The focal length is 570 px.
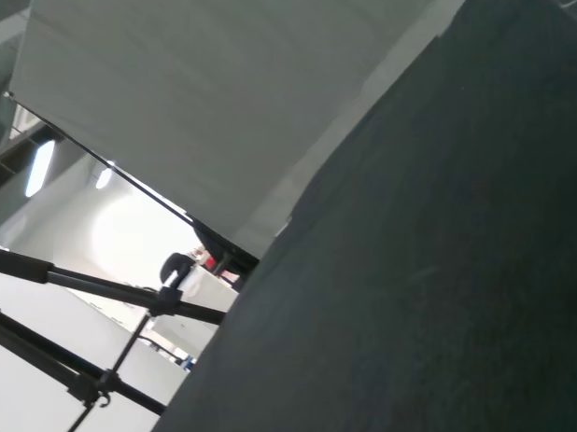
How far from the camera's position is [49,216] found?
276.96 inches

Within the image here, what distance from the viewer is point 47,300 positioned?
2792 mm

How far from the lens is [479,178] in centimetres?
24.8

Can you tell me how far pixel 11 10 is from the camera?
556.6cm

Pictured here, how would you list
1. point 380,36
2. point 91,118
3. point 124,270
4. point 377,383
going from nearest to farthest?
point 377,383
point 380,36
point 91,118
point 124,270

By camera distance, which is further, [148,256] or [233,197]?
[148,256]

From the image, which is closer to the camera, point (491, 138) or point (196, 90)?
point (491, 138)

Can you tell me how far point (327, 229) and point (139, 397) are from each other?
2.233ft

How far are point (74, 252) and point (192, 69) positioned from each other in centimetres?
567.7

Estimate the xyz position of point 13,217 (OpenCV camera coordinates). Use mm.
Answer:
(-3271, 23, 6893)

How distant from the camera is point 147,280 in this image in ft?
23.035

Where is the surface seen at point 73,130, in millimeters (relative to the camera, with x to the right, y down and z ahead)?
(-832, -333, 2235)

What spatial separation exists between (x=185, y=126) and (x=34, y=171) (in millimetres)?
5882

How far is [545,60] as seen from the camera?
0.279 metres

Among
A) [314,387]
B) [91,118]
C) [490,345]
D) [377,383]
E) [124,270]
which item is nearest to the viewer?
[490,345]

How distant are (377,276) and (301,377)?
2.47 inches

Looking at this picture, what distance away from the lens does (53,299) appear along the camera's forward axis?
283.2cm

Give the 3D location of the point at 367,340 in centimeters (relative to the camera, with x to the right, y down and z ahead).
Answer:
(3.3, 5.2, 23.6)

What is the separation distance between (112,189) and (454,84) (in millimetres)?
7245

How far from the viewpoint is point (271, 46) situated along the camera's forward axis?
170.2 centimetres

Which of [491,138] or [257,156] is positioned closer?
[491,138]

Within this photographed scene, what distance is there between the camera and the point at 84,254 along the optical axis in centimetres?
698.6

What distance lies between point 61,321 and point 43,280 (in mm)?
2151
